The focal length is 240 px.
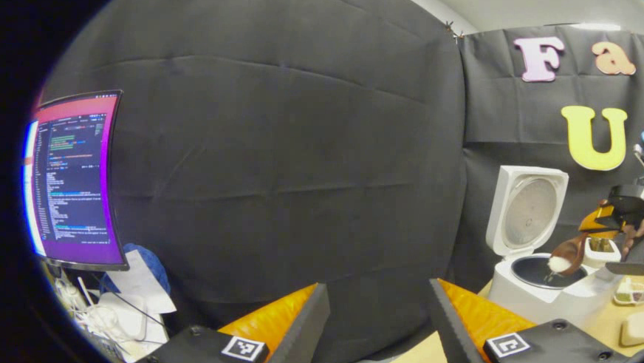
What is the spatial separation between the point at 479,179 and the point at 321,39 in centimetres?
105.1

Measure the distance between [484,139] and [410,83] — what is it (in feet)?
1.711

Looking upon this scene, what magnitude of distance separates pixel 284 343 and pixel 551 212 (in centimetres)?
74.7

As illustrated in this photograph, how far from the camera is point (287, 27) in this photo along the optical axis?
0.630 m

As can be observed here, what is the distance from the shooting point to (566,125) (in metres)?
0.589

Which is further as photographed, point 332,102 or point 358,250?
point 358,250

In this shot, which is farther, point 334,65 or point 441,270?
point 441,270

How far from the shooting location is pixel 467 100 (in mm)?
1090

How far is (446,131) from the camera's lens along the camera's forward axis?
1.050 metres

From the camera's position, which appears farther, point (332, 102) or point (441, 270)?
point (441, 270)

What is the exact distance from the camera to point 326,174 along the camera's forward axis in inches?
30.56

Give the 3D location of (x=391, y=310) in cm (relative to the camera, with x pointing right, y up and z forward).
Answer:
(30.3, -72.2, 95.4)

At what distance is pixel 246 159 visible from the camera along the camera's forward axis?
0.644m

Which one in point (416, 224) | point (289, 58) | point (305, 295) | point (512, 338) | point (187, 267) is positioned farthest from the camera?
point (416, 224)

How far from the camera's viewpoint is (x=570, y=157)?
22.95 inches

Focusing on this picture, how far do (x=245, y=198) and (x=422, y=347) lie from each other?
0.618m

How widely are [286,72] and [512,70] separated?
115.7 cm

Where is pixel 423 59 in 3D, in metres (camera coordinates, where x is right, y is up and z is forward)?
(0.480, 0.720, 0.973)

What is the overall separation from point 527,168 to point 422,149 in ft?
1.973

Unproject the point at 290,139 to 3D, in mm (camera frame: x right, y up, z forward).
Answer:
(-99, 143, 702)

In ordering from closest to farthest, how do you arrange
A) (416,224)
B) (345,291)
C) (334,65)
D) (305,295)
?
(305,295), (334,65), (345,291), (416,224)

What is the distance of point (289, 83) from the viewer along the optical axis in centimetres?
67.2

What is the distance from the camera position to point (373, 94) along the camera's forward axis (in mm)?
839
